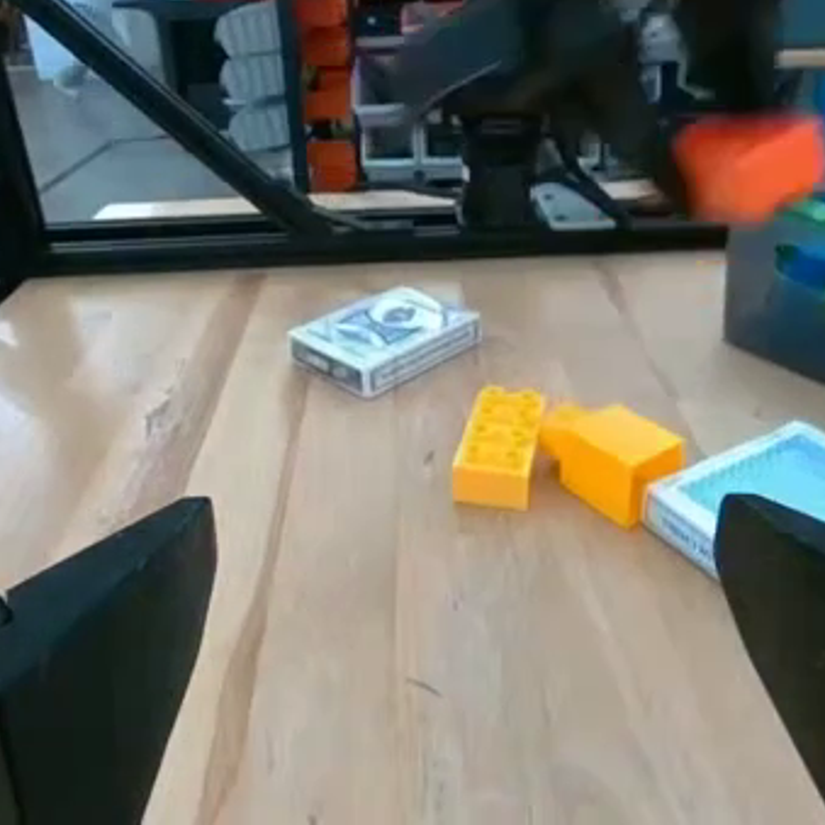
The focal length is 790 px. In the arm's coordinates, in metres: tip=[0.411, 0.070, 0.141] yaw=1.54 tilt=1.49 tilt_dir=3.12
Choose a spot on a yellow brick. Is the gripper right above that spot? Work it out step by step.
Yellow brick: at (495, 458)
Spot straight below the gripper: below the picture
Offset right in the picture: about 0.025 m
Offset up in the picture: about 0.194 m
Picture right, in the arm's axes = (cos(yaw), sin(yaw)) = (cos(1.54), sin(1.54)) = (0.031, 1.000)
Picture up, in the arm's axes = (-sin(yaw), cos(yaw)) = (-1.000, 0.031)
Move = offset right * picture right + offset up * picture up = 0.025 * (0.031, 1.000) + 0.194 * (-1.000, 0.031) = (-0.193, 0.031) m
New position = tip + move = (0.411, 0.070) + (-0.193, 0.031) = (0.218, 0.101) m
Distance to move = sqrt((-0.193)^2 + 0.031^2) = 0.195 m
Lined up (within 0.02 m)? 0.195 >= 0.02, so no
